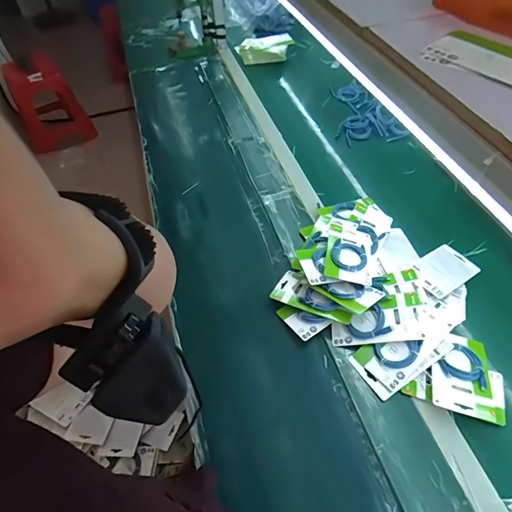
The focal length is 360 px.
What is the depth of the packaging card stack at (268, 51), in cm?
153.4
